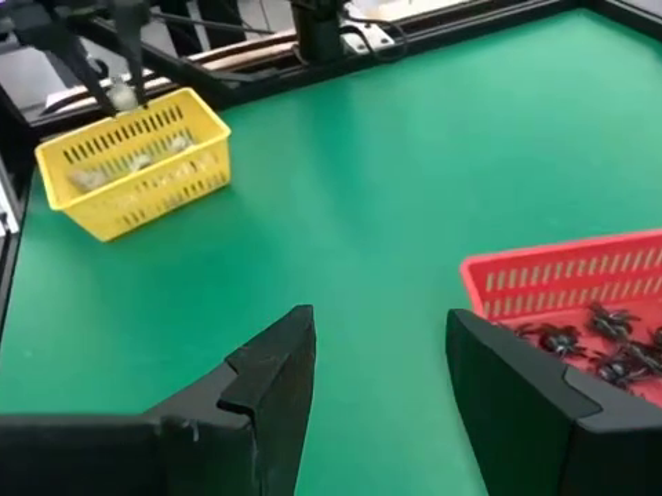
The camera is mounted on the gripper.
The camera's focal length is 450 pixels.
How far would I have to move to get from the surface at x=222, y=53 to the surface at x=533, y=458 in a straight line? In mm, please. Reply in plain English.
Between the surface at x=222, y=53 and the surface at x=533, y=458, the distance is 624 mm.
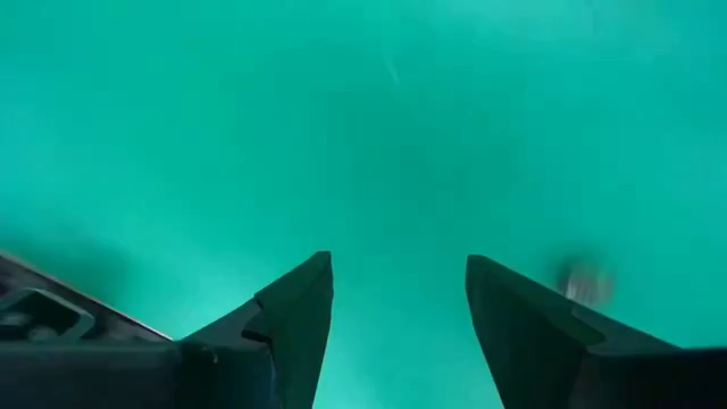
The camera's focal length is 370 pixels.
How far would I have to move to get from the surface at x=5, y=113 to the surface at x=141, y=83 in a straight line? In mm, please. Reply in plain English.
Between the surface at x=5, y=113 and the surface at x=141, y=83, the distance is 104 mm.
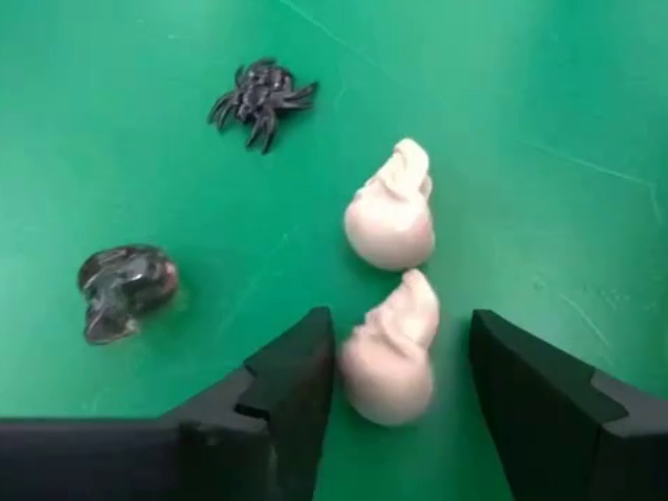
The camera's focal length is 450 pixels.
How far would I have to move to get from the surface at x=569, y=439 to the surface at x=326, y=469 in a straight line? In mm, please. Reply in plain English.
Between the surface at x=569, y=439 and the surface at x=326, y=469, the distance is 58 mm.
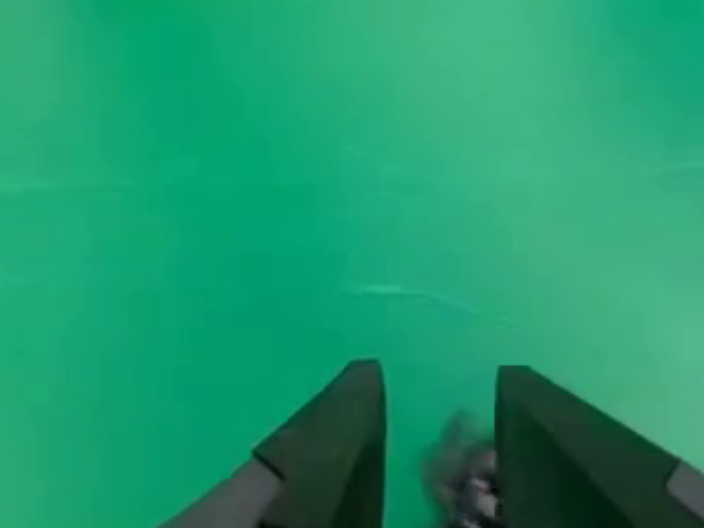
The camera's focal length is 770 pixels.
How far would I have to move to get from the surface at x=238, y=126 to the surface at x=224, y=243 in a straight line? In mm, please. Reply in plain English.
Between the surface at x=238, y=126 and the surface at x=224, y=243, the distance is 29 mm.
